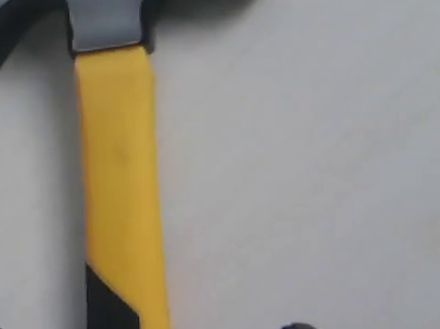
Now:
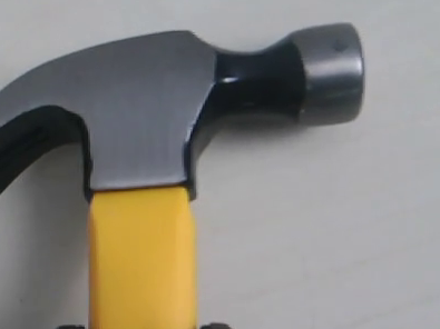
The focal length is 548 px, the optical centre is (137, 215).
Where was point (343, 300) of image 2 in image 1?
[176, 107]
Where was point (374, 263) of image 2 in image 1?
[184, 69]
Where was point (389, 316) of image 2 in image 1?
[212, 101]
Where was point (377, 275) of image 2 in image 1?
[190, 76]
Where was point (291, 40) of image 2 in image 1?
out of view
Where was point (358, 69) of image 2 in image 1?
out of view
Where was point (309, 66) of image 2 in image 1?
out of view
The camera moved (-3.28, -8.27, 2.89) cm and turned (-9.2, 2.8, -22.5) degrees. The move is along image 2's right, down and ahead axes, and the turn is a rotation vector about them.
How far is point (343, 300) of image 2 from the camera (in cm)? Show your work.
Same point in image 1: (176, 107)
Lens distortion: small
Without the rotation = (176, 107) rotated by (9.2, -2.8, 22.5) degrees = (208, 34)
Disparity in y = 34 - 300 = -266 px
Pixels from centre = 34 - 215 = -181 px
Depth = (focal length * move down - pixels from centre * move ahead) / disparity = (548 * (-8.27) - (-181) * 2.89) / (-266) = (-4531.96 - (-523.09)) / (-266) = -4008.87 / (-266) = 15.1 cm
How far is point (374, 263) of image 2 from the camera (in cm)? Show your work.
Same point in image 1: (184, 69)
Lens distortion: small
Without the rotation = (184, 69) rotated by (9.2, -2.8, 22.5) degrees = (232, -1)
Disparity in y = -1 - 263 = -264 px
Pixels from centre = -1 - 215 = -216 px
Depth = (focal length * move down - pixels from centre * move ahead) / disparity = (548 * (-8.27) - (-216) * 2.89) / (-264) = (-4531.96 - (-624.24)) / (-264) = -3907.72 / (-264) = 14.8 cm
